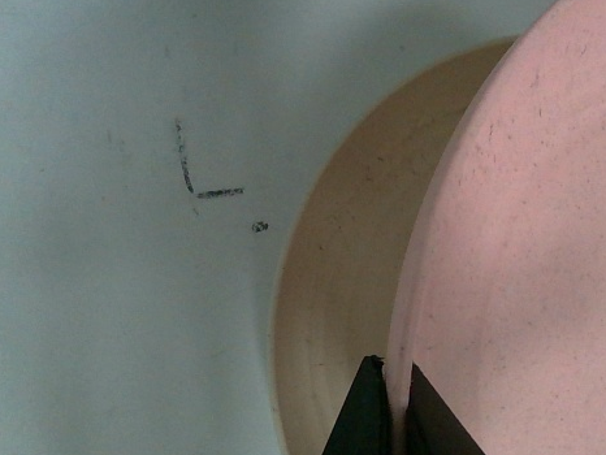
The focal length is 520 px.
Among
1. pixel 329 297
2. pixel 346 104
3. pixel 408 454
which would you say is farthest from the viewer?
pixel 346 104

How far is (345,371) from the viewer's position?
174 millimetres

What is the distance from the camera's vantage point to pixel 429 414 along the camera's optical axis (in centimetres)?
8.0

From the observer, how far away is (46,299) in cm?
17.7

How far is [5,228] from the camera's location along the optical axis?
0.586 feet

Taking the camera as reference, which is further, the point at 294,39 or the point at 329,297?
the point at 294,39

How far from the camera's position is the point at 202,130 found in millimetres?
193

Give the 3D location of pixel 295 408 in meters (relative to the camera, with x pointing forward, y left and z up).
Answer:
(0.160, 0.002, -0.057)

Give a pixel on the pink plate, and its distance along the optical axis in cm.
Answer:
[591,260], 13.6 cm

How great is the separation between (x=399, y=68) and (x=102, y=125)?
0.374ft

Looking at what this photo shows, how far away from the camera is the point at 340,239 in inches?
6.89

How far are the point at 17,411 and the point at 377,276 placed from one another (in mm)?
128

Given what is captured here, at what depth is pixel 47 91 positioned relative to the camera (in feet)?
0.615

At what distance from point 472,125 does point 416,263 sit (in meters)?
0.030

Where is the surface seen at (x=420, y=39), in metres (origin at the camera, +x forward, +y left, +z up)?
(0.209, -0.047, 0.075)

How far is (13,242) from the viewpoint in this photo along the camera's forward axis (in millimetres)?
178

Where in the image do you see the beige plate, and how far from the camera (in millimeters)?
(337,325), 174 millimeters

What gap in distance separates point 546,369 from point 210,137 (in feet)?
0.445

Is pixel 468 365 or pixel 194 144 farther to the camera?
pixel 194 144
